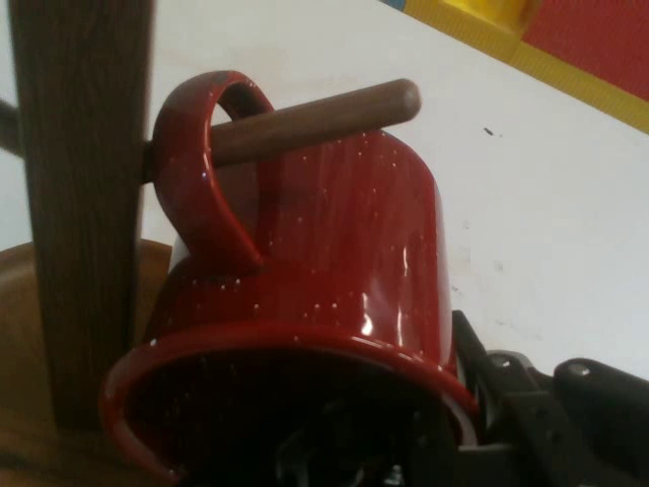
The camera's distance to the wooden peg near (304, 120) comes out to 14 cm.
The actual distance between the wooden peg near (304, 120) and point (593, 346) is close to 27 cm.
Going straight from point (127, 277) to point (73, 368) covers 5 cm.
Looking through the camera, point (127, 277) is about 17 cm away.
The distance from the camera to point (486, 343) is 32 cm.
